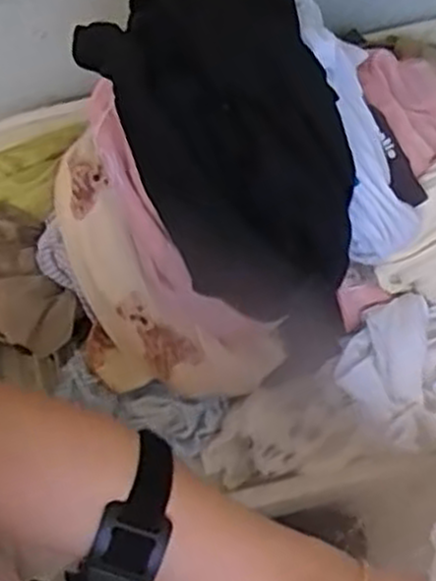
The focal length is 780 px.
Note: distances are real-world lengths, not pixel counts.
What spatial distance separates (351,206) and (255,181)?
0.247ft

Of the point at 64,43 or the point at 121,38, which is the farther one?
the point at 64,43

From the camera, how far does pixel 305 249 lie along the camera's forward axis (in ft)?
1.701

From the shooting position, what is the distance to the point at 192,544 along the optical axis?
0.449 m

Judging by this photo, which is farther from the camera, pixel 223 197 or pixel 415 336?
pixel 415 336

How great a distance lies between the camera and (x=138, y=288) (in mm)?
563

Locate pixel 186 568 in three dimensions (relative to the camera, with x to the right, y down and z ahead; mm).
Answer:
(-16, 145, 450)

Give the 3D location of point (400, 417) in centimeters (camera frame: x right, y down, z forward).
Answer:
(13.3, 8.9, 59.2)

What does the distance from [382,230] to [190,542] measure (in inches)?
9.79

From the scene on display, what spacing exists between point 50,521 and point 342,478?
290mm

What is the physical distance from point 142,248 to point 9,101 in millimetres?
224

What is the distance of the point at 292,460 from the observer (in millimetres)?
637

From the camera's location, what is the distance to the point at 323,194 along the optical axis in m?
0.514

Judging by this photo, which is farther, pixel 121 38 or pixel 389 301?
pixel 389 301

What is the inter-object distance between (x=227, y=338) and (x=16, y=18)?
0.300 metres

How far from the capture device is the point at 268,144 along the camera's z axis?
19.77 inches

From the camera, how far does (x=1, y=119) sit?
0.690 m

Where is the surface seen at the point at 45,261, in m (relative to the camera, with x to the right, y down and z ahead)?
(-0.132, -0.024, 0.609)

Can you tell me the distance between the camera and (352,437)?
642mm

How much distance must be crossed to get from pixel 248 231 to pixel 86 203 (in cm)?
13.3

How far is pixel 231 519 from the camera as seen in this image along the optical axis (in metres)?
0.452
